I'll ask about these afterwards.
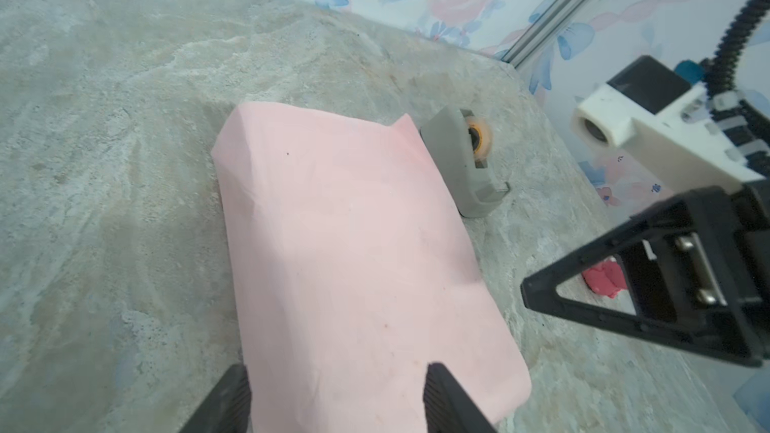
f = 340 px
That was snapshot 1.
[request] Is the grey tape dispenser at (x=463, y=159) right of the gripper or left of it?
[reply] My answer: right.
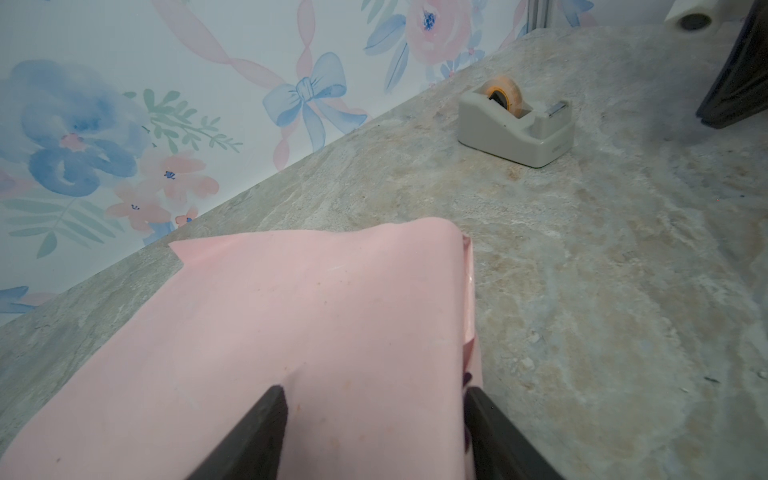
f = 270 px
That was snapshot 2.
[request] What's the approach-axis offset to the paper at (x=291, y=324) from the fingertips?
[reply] About 33mm, forward only.
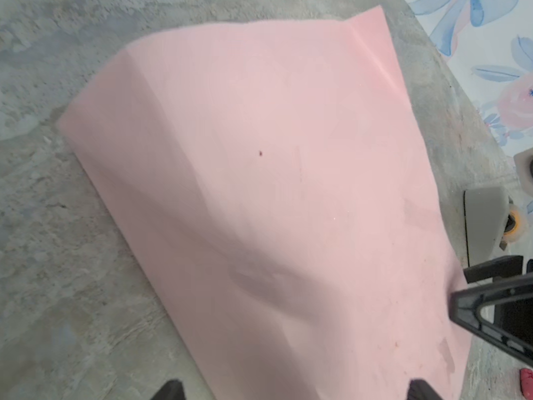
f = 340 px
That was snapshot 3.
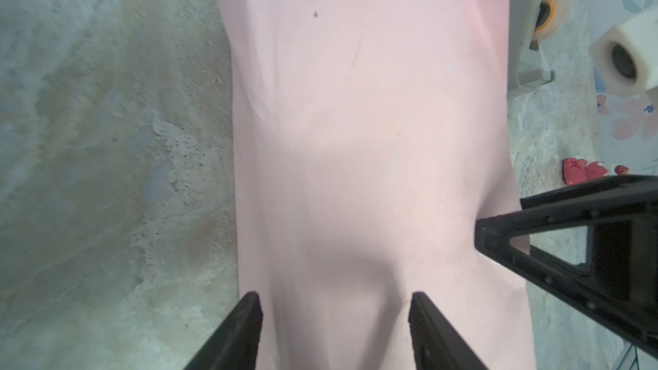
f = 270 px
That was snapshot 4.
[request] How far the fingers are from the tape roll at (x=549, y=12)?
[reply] The gap is 331mm.
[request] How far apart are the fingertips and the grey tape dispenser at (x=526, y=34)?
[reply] About 311mm.
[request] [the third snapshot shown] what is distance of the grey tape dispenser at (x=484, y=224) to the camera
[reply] It's about 438mm away.
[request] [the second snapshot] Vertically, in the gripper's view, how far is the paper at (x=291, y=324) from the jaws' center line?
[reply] Target offset 3mm up.
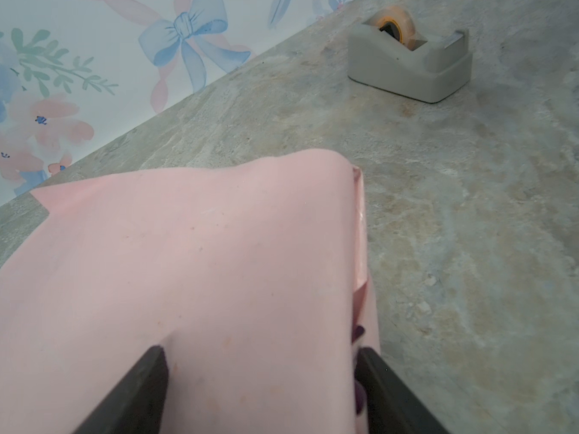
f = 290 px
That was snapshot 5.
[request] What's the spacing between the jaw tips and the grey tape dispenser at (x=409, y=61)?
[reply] Roughly 279mm.
